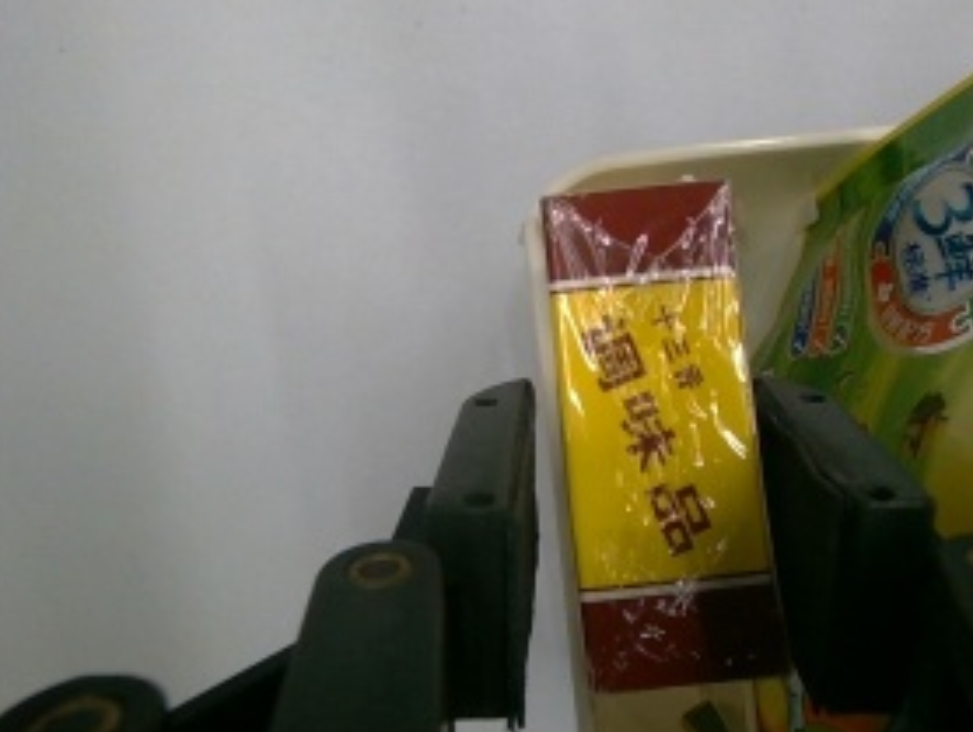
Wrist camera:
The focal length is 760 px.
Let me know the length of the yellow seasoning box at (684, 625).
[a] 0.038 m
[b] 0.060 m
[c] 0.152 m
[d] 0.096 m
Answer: [b]
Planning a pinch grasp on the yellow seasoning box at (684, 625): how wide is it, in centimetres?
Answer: 2.4 cm
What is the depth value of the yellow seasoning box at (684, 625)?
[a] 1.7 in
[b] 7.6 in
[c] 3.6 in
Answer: [c]
